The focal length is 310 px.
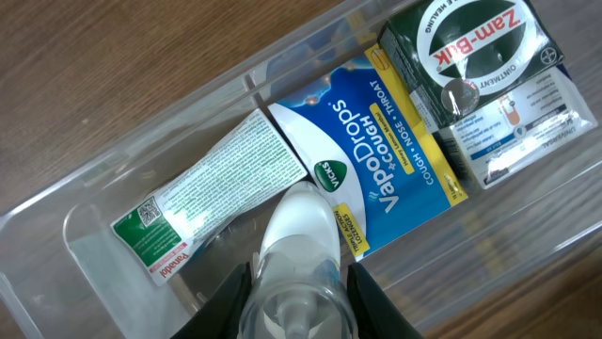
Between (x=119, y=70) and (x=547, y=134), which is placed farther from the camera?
(x=119, y=70)

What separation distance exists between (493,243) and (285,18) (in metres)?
0.224

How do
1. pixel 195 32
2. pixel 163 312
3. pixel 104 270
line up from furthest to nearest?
pixel 195 32
pixel 163 312
pixel 104 270

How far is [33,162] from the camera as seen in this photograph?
22.3cm

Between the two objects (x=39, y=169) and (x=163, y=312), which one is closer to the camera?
(x=163, y=312)

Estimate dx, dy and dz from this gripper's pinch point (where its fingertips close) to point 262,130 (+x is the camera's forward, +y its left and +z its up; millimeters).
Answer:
(88, 22, 58)

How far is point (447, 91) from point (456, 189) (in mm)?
65

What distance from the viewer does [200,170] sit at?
18.2 cm

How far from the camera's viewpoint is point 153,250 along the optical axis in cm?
18.3

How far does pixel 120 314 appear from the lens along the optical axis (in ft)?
0.545

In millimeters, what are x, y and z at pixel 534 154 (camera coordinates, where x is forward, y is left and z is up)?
(178, -137, 9)

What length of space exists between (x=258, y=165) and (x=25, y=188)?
184 mm

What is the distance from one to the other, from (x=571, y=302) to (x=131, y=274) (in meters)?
0.310

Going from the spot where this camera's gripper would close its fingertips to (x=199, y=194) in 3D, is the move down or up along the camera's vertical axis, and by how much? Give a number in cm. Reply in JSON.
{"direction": "up", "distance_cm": 1.9}

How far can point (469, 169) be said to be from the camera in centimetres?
18.0

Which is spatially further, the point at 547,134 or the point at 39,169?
the point at 39,169

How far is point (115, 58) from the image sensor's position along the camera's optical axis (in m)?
0.219

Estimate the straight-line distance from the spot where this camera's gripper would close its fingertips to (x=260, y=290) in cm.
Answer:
1.6

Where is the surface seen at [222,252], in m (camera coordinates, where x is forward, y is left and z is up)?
(0.224, 0.059, -0.061)

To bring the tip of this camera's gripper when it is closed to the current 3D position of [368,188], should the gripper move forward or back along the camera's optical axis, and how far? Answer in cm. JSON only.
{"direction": "forward", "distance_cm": 9.0}

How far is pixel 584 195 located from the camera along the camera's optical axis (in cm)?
22.4

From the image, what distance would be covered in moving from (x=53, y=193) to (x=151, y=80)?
11.2 cm

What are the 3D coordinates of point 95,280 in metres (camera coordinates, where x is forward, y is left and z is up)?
(0.163, 0.111, -0.059)

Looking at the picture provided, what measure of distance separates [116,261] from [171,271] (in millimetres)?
31

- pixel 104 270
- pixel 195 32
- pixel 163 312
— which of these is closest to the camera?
pixel 104 270

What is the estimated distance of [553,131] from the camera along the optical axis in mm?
178

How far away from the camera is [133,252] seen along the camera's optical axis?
0.606 feet
